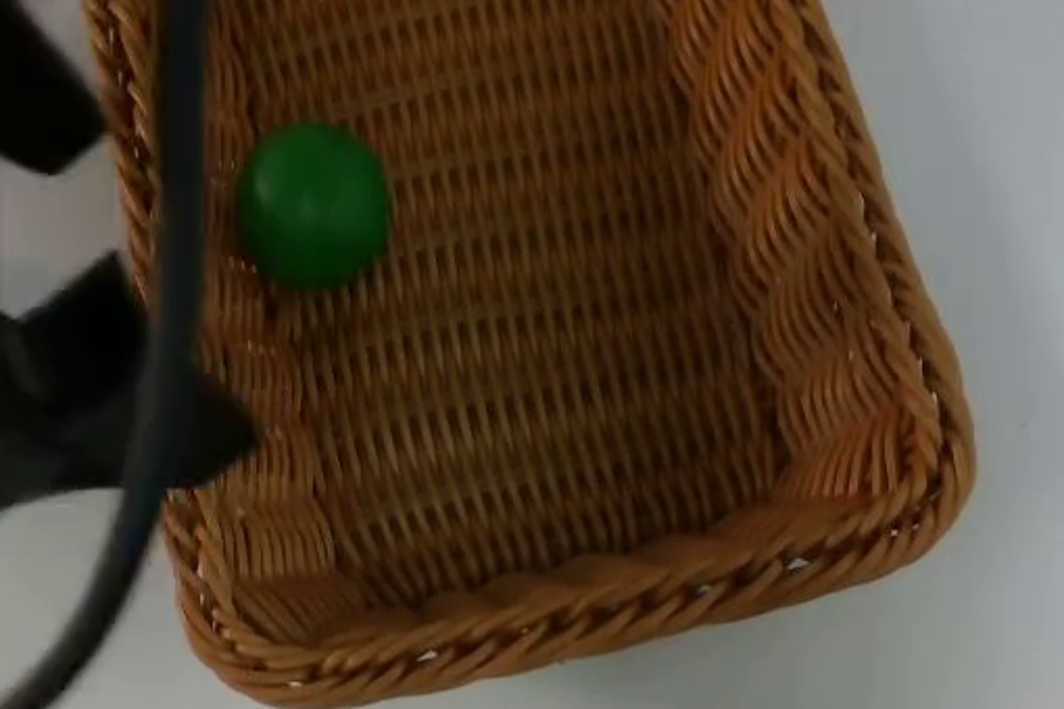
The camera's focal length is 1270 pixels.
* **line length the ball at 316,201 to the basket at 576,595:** 5.1 in
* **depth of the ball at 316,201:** 13.4 in
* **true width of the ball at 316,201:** 1.7 in
